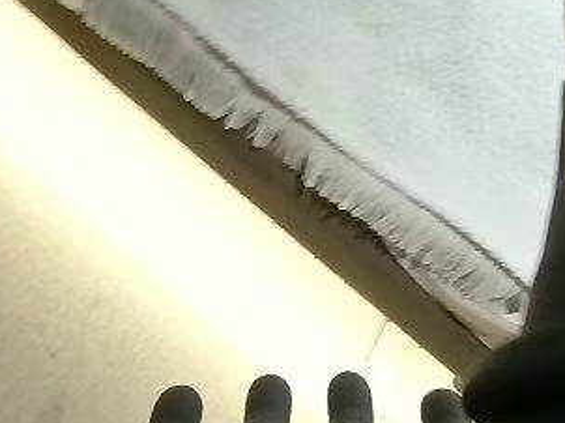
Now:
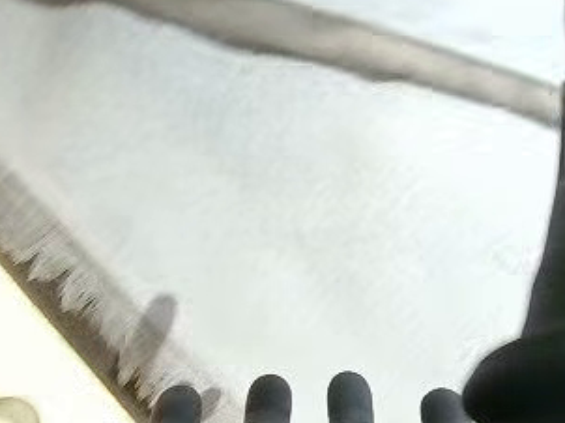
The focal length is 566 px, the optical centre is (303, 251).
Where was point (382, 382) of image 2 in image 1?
[499, 155]
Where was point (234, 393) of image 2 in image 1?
[399, 177]
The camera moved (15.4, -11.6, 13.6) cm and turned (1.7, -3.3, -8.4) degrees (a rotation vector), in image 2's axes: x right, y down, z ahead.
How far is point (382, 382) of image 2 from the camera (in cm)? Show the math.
Match in image 1: (499, 155)
Lens distortion: small
With the camera's turn undone = (499, 155) rotated by (-1.7, 3.3, 8.4) degrees = (546, 203)
Disparity in y = 203 - 382 = -179 px
Pixels from centre = 203 - 251 = -48 px
Depth = (focal length × move down - pixels from centre × move ahead) / disparity = (566 × (-11.6) - (-48) × 13.6) / (-179) = (-6565.6 - (-652.8)) / (-179) = -5912.8 / (-179) = 33.0 cm
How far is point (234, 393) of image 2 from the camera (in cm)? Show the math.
Match in image 1: (399, 177)
Lens distortion: small
With the camera's turn undone = (399, 177) rotated by (-1.7, 3.3, 8.4) degrees = (441, 211)
Disparity in x = 441 - 234 = 207 px
Pixels from centre = 441 - 303 = 138 px
Depth = (focal length × move right - pixels from centre × move ahead) / disparity = (566 × 15.4 - 138 × 13.6) / 207 = (8716.4 - 1876.8) / 207 = 6839.6 / 207 = 33.0 cm
